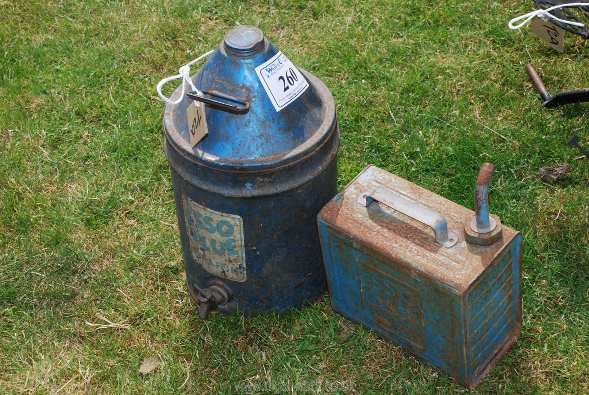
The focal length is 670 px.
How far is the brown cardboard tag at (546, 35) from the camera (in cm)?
294.3
